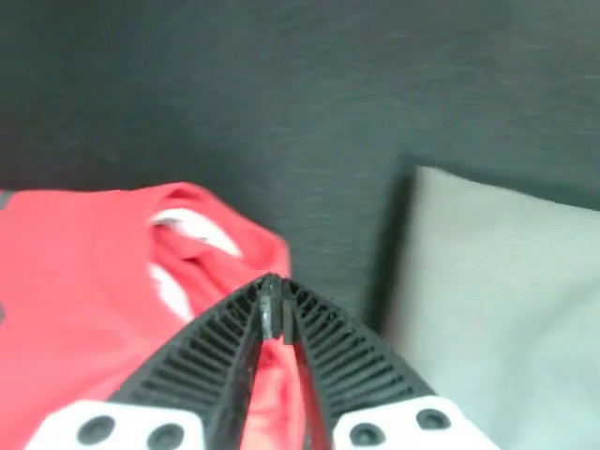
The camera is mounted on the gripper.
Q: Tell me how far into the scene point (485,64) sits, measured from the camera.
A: ~173 millimetres.
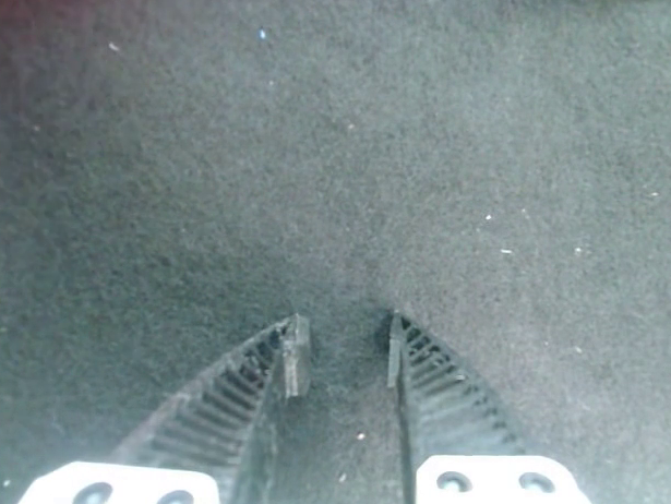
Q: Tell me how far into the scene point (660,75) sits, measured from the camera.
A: ~137 millimetres.
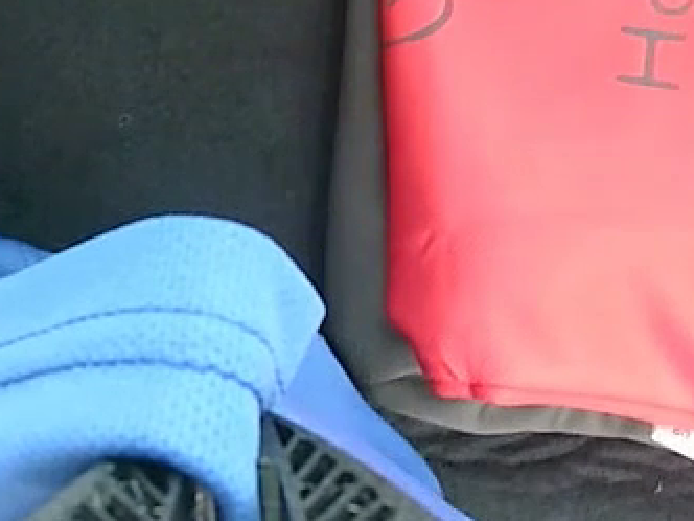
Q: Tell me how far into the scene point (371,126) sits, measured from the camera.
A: ~255 millimetres.
